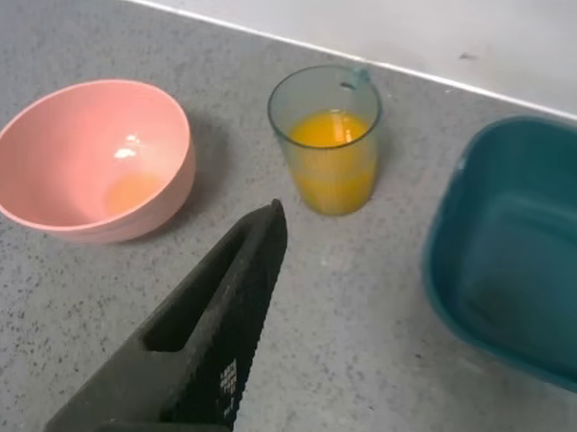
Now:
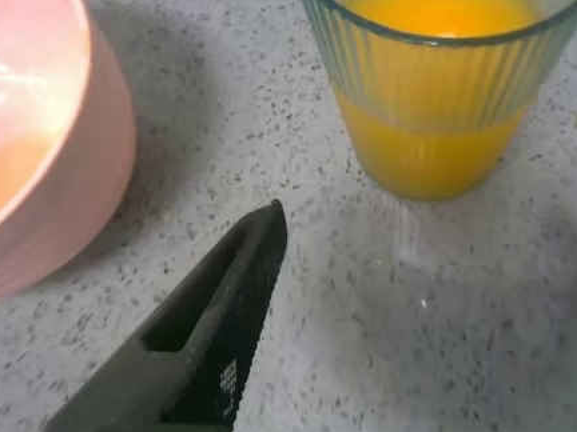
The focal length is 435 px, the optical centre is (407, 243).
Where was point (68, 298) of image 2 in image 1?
[148, 249]
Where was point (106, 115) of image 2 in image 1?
[189, 165]
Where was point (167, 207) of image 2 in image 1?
[202, 211]
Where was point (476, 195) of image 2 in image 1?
[356, 216]
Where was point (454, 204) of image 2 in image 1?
[345, 219]
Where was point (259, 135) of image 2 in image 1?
[252, 181]
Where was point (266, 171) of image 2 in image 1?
[253, 198]
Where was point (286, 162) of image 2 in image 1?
[264, 194]
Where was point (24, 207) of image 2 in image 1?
[159, 195]
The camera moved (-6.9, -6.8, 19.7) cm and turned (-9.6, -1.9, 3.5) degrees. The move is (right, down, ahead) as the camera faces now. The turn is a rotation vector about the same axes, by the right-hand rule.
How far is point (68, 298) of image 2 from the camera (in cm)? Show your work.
Same point in image 1: (148, 249)
Lens distortion: small
With the camera's turn undone = (148, 249) rotated by (9.6, 1.9, -3.5) degrees = (164, 192)
Shift in y = 192 - 298 = -106 px
Pixels from centre = 192 - 243 = -51 px
Depth = (focal length * move down - pixels from centre * move ahead) / shift = (435 * (-6.8) - (-51) * 19.7) / (-106) = (-2958 - (-1004.7)) / (-106) = -1953.3 / (-106) = 18.4 cm
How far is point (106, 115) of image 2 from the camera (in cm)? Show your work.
Same point in image 1: (189, 165)
Lens distortion: small
With the camera's turn undone = (189, 165) rotated by (9.6, 1.9, -3.5) degrees = (191, 102)
Shift in x = 191 - 106 = 85 px
Pixels from centre = 191 - 407 = -216 px
Depth = (focal length * move right - pixels from centre * move ahead) / shift = (435 * (-6.9) - (-216) * 19.7) / 85 = (-3001.5 - (-4255.2)) / 85 = 1253.7 / 85 = 14.7 cm
